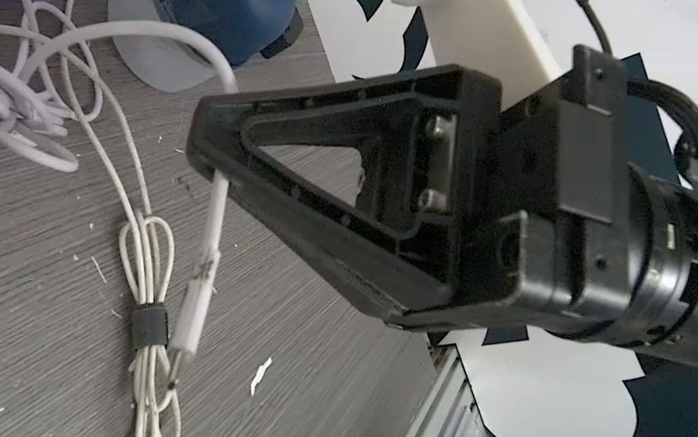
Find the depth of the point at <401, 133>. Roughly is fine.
16 centimetres

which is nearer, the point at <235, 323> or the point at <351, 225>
The point at <351, 225>

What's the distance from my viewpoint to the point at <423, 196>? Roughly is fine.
15 centimetres

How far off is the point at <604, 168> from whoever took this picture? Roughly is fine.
13 centimetres

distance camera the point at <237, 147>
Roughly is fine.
14 centimetres

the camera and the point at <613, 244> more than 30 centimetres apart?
No

